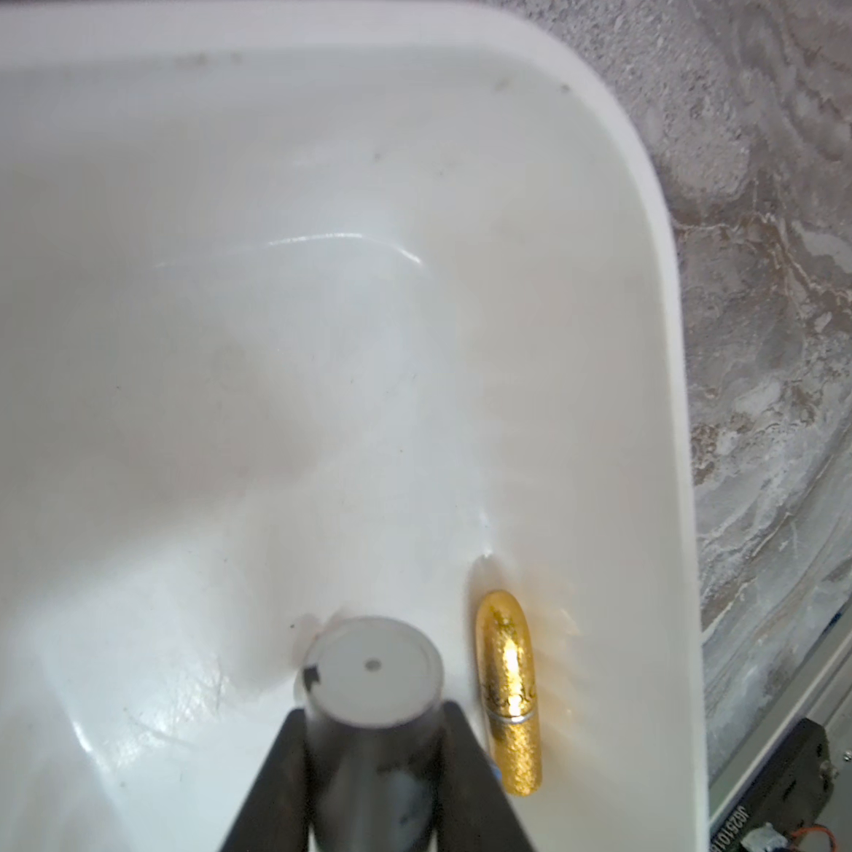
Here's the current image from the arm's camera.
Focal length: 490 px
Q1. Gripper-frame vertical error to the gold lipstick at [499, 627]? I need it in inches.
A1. In the gripper's own frame, the vertical correction needed to align with the gold lipstick at [499, 627] is 1.5 inches down.

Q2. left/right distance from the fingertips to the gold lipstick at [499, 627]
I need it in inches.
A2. Roughly 1.7 inches right for the gold lipstick at [499, 627].

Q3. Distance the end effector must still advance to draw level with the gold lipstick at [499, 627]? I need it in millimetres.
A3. The gold lipstick at [499, 627]: 61 millimetres.

